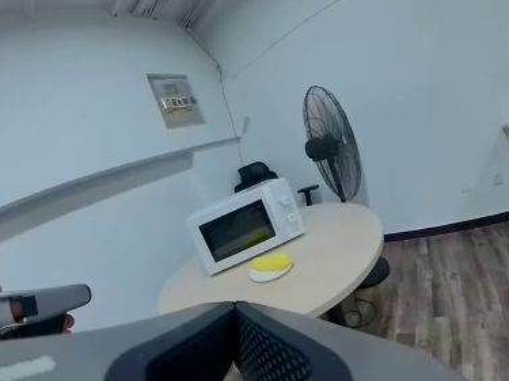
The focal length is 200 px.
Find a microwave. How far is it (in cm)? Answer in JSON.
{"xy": [257, 220], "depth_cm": 80.5}
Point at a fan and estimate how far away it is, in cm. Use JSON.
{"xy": [333, 147], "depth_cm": 124.7}
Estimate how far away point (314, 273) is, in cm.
55.1
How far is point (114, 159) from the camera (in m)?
1.27
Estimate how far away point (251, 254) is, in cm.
81.3
